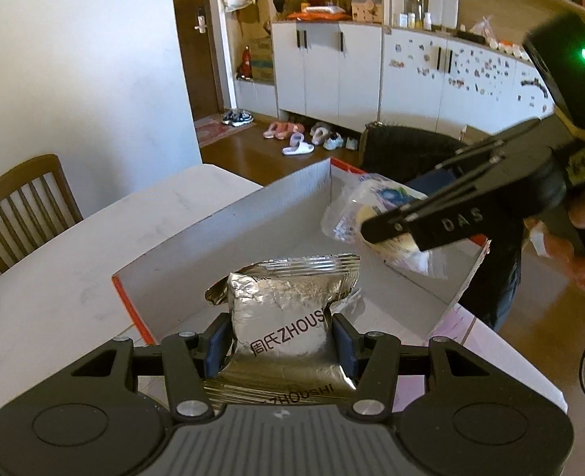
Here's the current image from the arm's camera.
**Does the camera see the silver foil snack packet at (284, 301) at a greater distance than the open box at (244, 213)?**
No

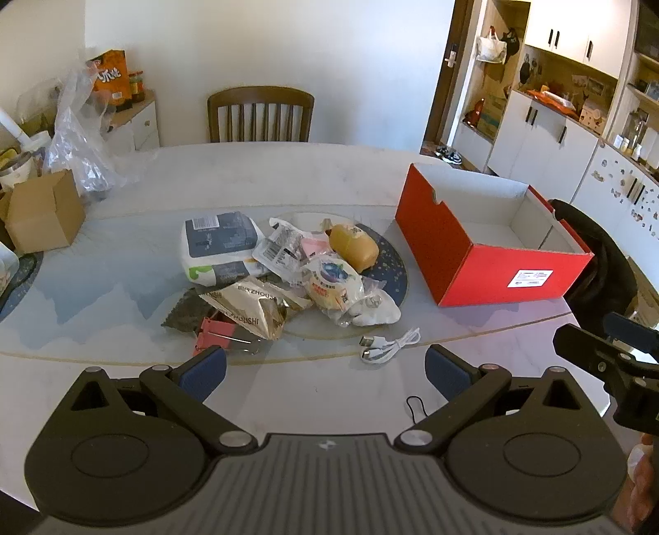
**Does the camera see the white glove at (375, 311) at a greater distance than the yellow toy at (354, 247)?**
No

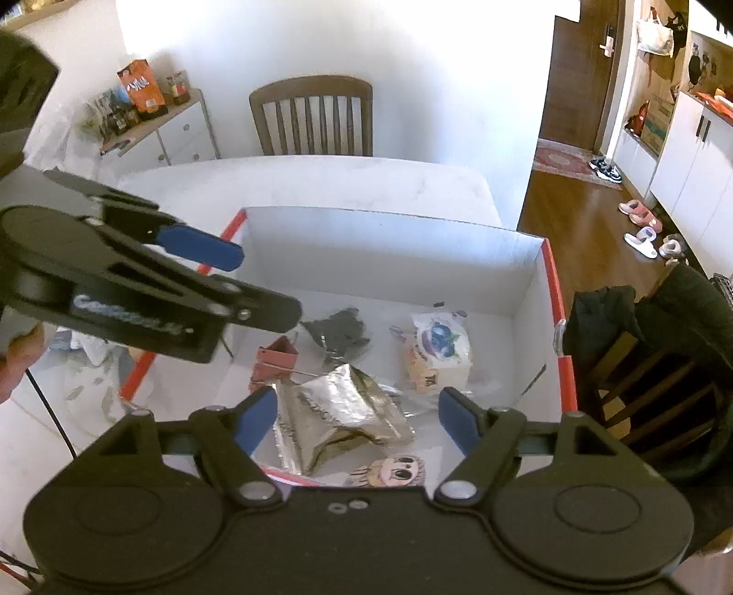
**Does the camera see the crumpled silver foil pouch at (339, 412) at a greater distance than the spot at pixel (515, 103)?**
No

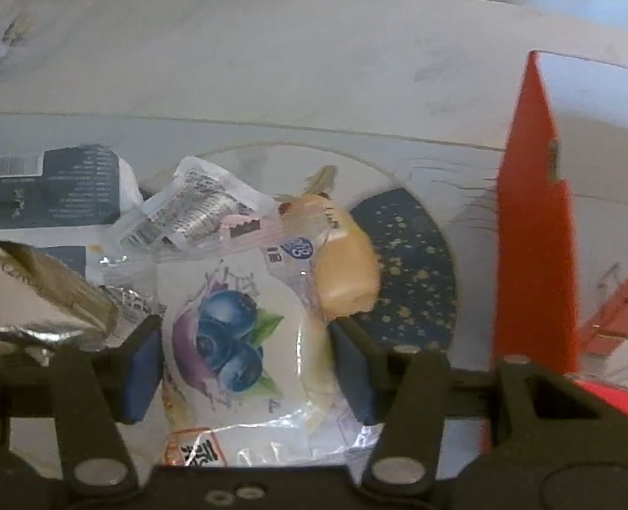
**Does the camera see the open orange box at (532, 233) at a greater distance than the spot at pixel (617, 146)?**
No

